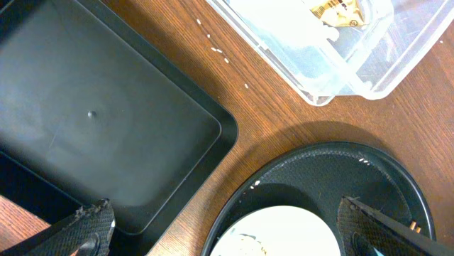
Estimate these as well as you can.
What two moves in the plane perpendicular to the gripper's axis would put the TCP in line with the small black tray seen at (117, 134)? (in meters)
0.121 m to the left and 0.045 m down
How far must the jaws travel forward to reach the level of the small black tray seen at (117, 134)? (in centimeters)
approximately 15.3 cm
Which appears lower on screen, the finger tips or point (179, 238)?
point (179, 238)
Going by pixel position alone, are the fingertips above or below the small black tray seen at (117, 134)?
below
